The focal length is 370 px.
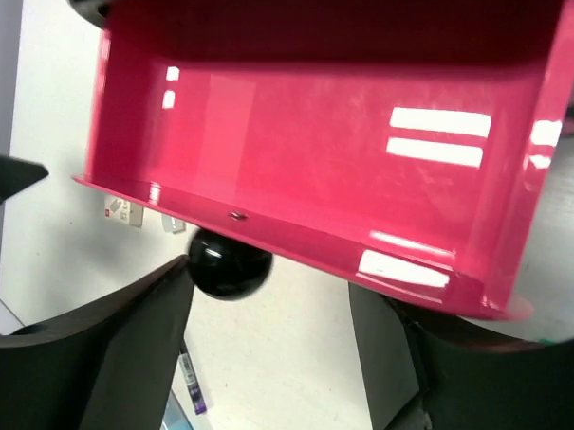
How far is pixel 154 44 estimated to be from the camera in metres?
0.17

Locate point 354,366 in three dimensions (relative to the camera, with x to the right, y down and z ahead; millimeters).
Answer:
(49, 110, 267)

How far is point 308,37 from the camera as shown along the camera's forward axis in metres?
0.13

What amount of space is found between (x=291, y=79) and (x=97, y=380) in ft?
0.37

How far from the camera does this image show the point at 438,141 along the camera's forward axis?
0.11m

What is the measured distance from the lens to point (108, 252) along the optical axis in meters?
0.46

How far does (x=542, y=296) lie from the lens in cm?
20.3

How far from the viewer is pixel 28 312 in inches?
23.57

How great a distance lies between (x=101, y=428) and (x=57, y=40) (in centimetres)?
63.3

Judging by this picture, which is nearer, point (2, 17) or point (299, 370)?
point (299, 370)

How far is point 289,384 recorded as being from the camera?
0.982 ft

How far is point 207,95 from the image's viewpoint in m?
0.16

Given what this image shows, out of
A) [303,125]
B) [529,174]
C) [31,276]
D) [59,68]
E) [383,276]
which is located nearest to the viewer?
[529,174]

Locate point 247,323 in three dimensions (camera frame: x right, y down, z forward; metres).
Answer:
(-0.035, 0.096, 0.327)

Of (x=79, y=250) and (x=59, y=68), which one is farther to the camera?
(x=59, y=68)

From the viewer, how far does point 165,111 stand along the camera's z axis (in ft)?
0.58

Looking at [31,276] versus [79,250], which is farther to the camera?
[31,276]

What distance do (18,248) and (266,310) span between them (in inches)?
21.28

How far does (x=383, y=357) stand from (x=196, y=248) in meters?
0.07

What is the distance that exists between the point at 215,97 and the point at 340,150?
0.213 feet

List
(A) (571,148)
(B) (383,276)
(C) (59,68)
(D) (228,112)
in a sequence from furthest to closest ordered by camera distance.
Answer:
(C) (59,68), (A) (571,148), (D) (228,112), (B) (383,276)

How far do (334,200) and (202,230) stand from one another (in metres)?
0.05

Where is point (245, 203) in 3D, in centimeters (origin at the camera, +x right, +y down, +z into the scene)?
(-1.7, -0.5, 15.0)
